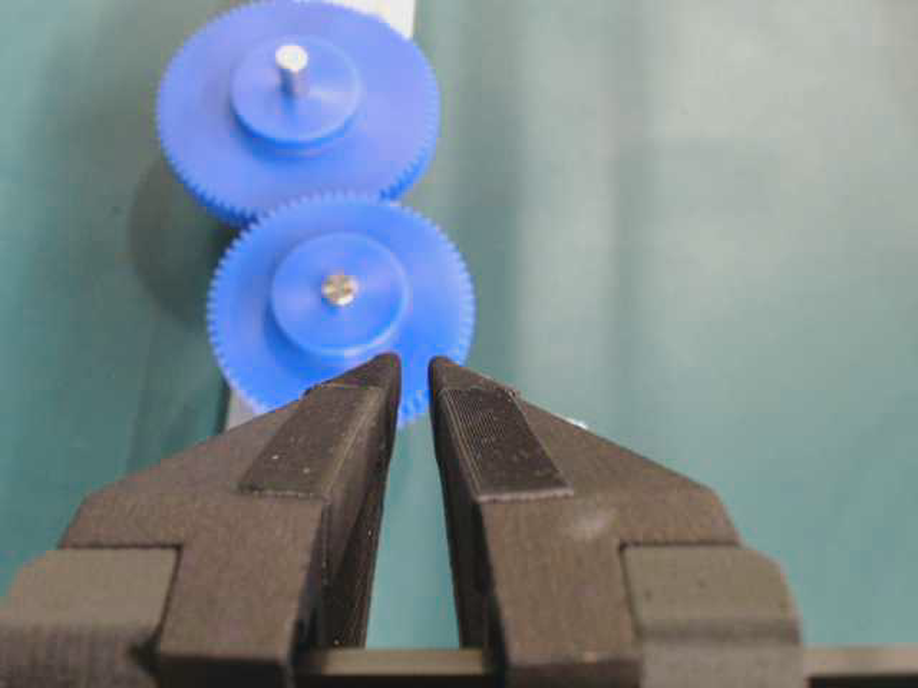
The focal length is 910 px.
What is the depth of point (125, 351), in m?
0.41
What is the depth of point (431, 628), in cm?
36.0
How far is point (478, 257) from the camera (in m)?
0.43
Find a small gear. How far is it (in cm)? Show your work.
Position in the image: (291, 99)
Edges: (158, 129), (435, 81)
Span in pixels = sqrt((435 - 158)^2 + (129 - 81)^2) = 281 px
Actual span: about 12.0 cm
Depth = focal length * actual span / span in pixels = 910 * 12.0 / 281 = 38.9 cm
